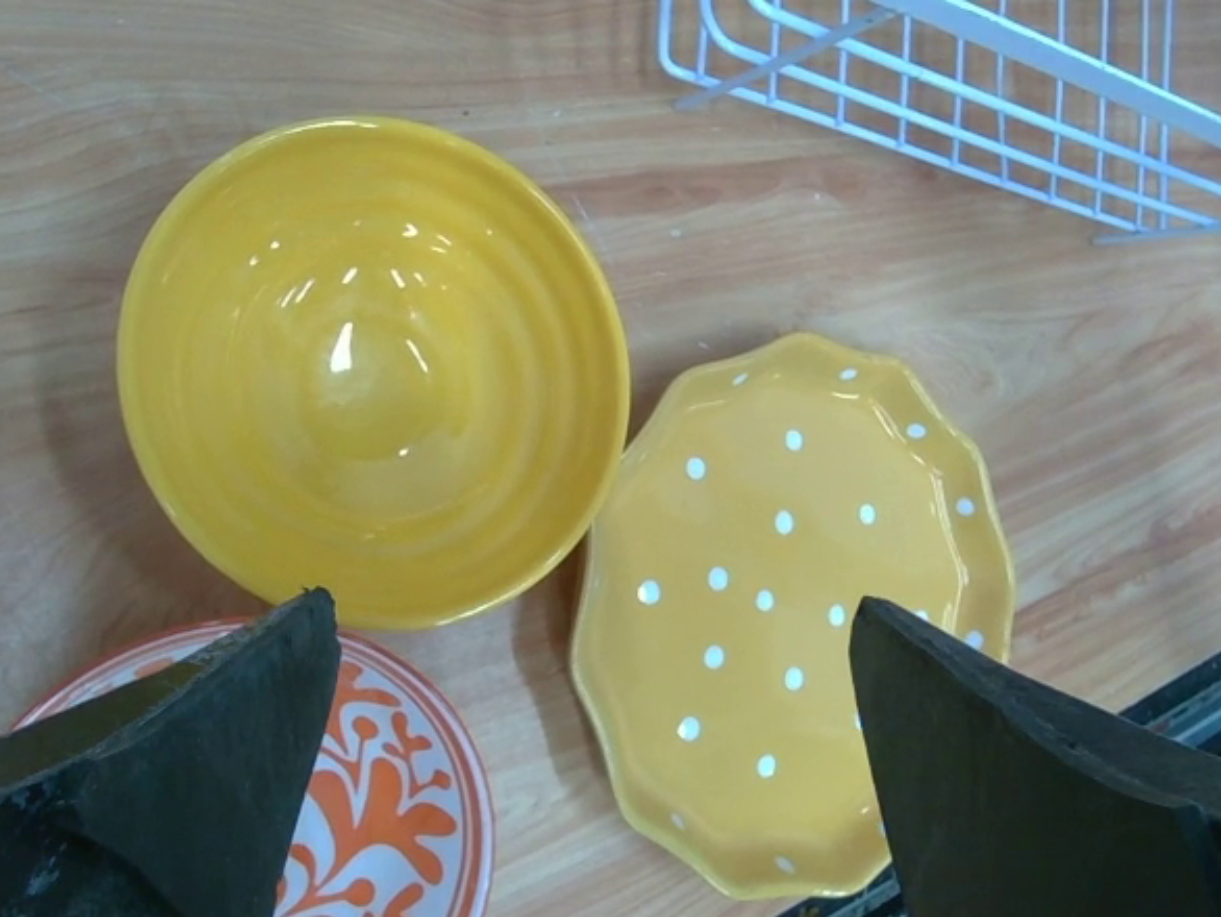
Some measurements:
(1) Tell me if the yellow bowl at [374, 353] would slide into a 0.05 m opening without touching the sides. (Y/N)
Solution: N
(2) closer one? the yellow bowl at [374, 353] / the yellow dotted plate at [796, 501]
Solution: the yellow bowl
